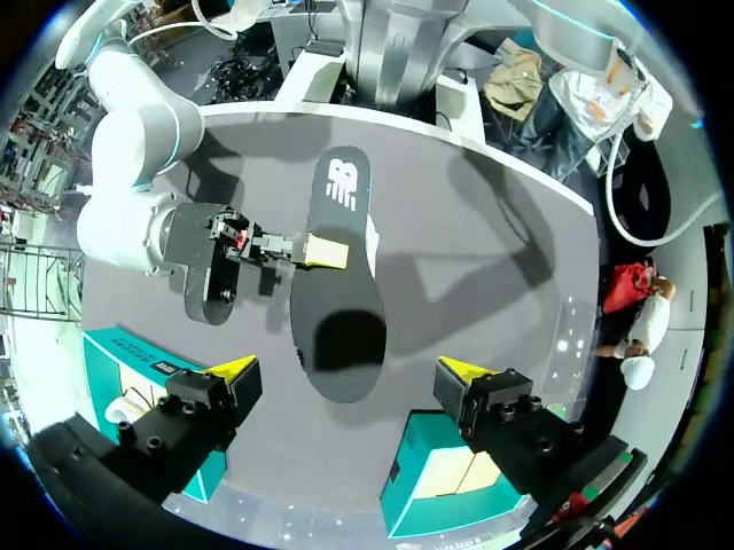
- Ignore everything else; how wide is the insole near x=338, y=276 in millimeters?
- 76 millimetres
